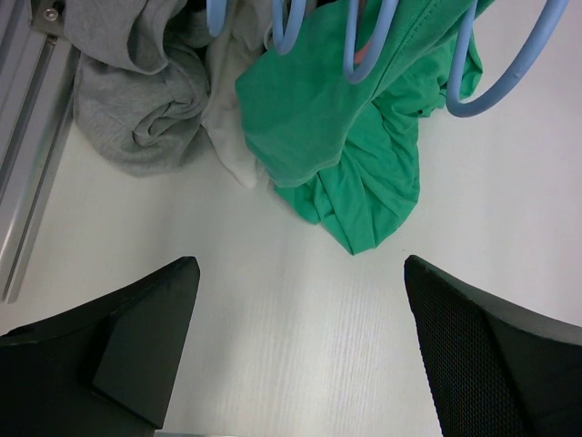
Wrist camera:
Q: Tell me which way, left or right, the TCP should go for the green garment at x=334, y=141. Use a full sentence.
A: Compared with the jaws, the green garment at x=334, y=141 is off to the right.
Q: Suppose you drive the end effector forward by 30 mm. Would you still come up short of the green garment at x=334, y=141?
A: yes
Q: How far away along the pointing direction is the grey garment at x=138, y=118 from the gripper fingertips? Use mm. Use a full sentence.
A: Only counting the approach direction, the grey garment at x=138, y=118 is forward of the fingertip plane by 186 mm.
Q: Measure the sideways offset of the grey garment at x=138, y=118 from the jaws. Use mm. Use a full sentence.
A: With respect to the gripper tips, the lateral displacement of the grey garment at x=138, y=118 is 142 mm left.
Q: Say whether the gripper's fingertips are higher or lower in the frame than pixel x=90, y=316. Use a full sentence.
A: In the frame, the gripper's fingertips appear higher than pixel x=90, y=316.
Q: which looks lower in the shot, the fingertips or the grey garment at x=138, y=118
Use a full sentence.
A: The fingertips are lower in the shot.
